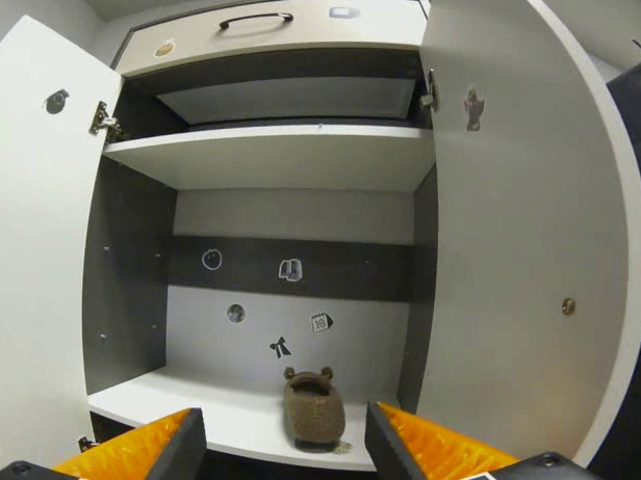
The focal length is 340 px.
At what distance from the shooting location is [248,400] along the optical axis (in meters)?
0.50

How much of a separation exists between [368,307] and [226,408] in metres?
0.33

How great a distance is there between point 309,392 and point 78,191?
0.49 metres

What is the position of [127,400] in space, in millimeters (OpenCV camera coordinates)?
(-303, 289, 404)

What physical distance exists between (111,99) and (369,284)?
23.35 inches

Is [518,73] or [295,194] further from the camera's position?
[295,194]

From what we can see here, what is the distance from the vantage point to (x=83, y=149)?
14.60 inches

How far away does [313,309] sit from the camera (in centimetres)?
62.5

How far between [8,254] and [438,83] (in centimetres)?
53.9

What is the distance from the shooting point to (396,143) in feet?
1.33

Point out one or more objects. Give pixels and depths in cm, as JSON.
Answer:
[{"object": "dark handle", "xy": [256, 19], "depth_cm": 41.7}, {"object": "shelf", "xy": [227, 418], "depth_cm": 41.8}]

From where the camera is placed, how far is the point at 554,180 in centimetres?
13.3

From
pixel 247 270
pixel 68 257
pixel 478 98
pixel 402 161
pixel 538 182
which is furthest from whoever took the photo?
pixel 247 270

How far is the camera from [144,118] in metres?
0.52

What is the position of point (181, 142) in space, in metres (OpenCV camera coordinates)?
(-0.189, -0.158, 0.415)

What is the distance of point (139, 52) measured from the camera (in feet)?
1.40

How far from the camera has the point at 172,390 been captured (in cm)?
49.2

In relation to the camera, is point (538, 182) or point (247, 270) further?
point (247, 270)
